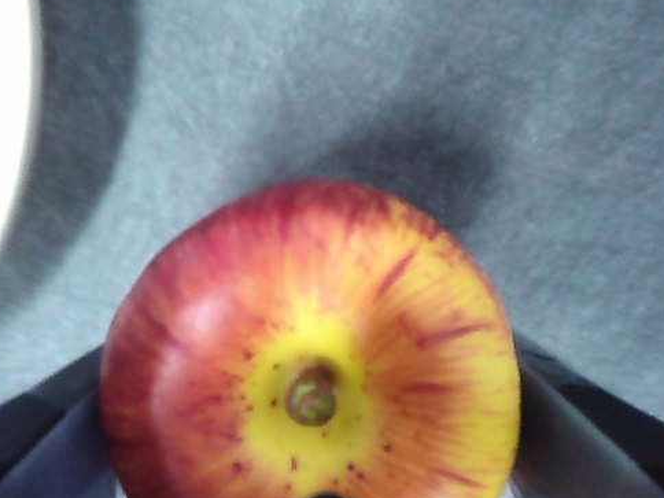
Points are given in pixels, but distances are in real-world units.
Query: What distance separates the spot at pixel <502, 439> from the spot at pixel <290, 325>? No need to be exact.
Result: approximately 4 cm
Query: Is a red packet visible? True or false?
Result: false
